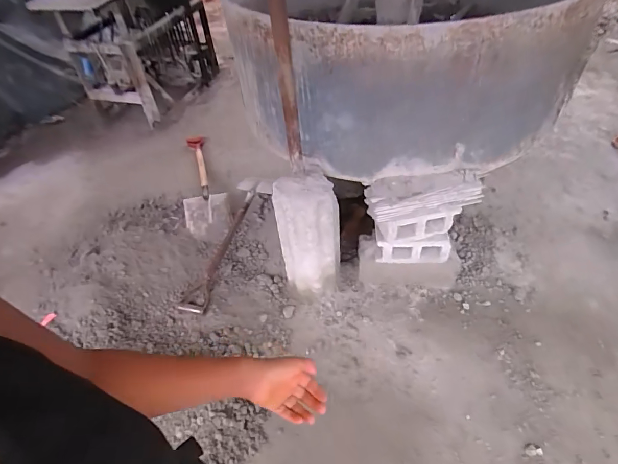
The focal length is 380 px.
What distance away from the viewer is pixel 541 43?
41.09 inches

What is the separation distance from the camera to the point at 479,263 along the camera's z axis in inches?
67.26

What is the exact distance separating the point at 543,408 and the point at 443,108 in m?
1.02

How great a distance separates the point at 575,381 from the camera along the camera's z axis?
4.220 feet

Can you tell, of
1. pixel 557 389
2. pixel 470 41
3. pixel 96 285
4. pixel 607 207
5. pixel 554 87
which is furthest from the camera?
pixel 607 207

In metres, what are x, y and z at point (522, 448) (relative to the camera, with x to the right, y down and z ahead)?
(0.663, 0.672, 1.184)

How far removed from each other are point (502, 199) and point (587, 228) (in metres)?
0.39

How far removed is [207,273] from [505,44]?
1384mm

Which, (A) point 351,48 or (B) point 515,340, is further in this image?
(B) point 515,340

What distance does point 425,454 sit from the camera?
119.6 centimetres

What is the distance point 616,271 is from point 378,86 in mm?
1337

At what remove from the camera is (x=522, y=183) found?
2005 millimetres

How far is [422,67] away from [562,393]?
1.14 meters

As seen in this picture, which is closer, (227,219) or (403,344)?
(403,344)

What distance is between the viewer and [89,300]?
1517 mm

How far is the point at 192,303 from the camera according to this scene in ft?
5.15

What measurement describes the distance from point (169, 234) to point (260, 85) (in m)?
0.88

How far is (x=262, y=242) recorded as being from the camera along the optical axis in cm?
188.2

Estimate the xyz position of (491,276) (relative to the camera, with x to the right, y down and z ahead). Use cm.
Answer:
(79.5, 19.2, 166.3)

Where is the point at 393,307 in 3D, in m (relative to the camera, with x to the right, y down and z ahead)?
(0.346, 0.310, 1.563)

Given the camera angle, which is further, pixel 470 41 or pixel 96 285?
pixel 96 285

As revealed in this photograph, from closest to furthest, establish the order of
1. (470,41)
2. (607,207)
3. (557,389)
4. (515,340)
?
(470,41) < (557,389) < (515,340) < (607,207)

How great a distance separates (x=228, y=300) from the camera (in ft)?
5.33
